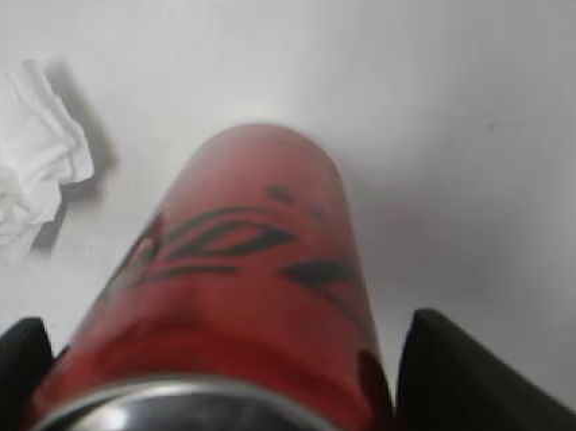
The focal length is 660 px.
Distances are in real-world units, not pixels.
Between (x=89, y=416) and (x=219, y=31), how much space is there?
0.15m

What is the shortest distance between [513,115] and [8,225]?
16.3 centimetres

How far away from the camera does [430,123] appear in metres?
0.21

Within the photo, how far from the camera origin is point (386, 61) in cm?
20.3

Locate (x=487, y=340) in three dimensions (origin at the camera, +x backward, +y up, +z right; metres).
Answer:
(-0.232, -0.043, 0.068)

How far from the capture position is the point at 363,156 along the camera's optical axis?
8.40 inches

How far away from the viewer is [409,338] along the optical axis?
11.7cm

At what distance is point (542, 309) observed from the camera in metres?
0.23

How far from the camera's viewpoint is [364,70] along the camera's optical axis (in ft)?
0.67

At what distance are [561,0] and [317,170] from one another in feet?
0.28

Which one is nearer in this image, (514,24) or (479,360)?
(479,360)

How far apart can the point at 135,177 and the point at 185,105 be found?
0.100 ft

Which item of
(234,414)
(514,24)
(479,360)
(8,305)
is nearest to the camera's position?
(234,414)

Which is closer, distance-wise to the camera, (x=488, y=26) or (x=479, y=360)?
(x=479, y=360)

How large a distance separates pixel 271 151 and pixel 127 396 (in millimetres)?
108

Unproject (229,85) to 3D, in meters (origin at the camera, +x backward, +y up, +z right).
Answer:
(-0.208, 0.041, -0.018)

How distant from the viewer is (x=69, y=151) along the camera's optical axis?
21.0cm

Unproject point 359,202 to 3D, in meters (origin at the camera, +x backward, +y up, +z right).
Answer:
(-0.218, 0.004, 0.023)

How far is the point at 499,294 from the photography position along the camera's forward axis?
0.23 metres

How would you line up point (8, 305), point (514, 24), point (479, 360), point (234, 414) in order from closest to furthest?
point (234, 414)
point (479, 360)
point (514, 24)
point (8, 305)

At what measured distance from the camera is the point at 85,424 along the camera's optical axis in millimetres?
78

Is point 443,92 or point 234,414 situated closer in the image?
point 234,414
